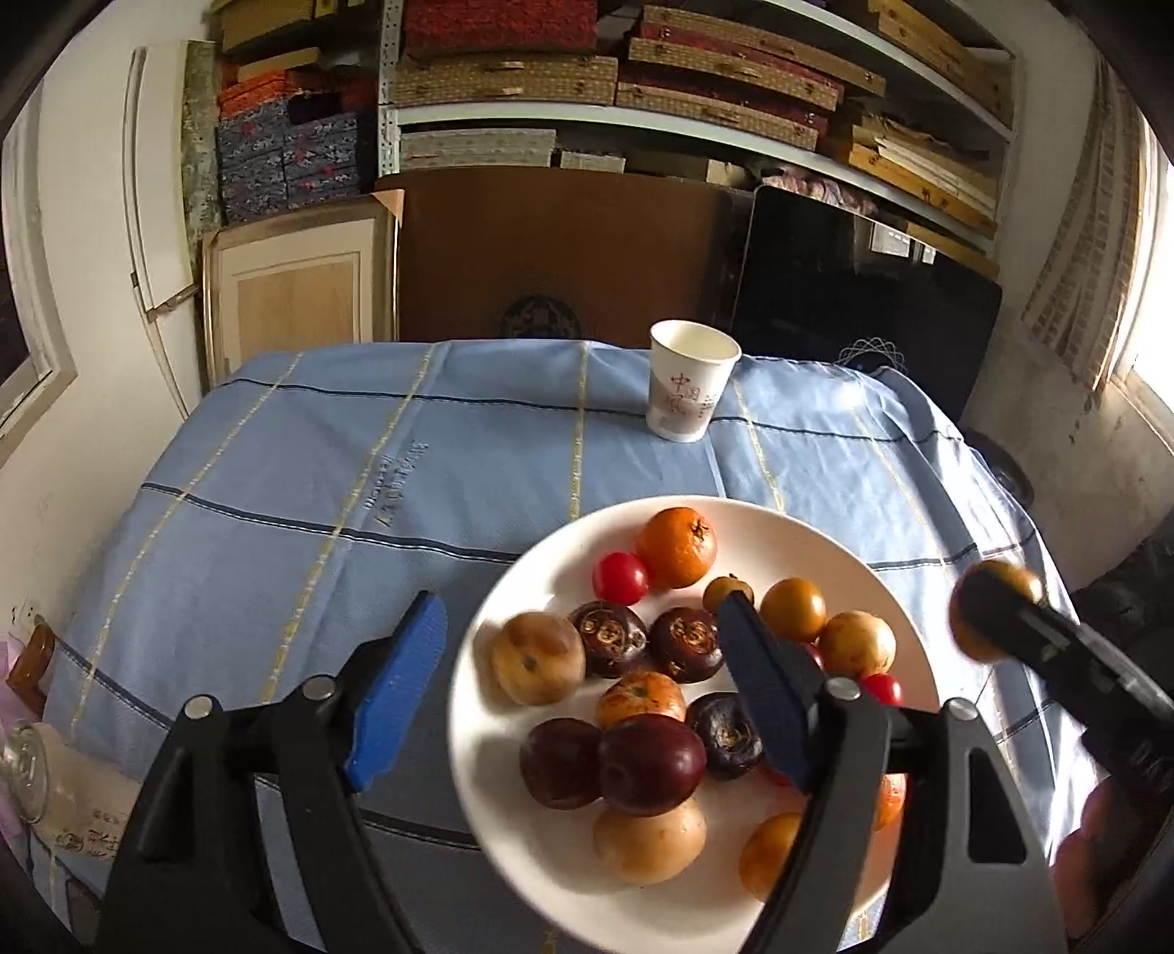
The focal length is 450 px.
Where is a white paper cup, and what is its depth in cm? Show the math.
Pixel: (690, 382)
Edges: (649, 379), (726, 383)
Apparent span = √((726 − 649)² + (383 − 379)²) = 77 px
True span ≈ 6.1 cm
Depth = focal length × true span ÷ apparent span = 450 × 6.1 ÷ 77 = 35.6 cm
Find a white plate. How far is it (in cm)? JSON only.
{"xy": [817, 541], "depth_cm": 25.5}
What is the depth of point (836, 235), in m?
0.877
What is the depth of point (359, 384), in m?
0.395
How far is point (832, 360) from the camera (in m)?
1.093
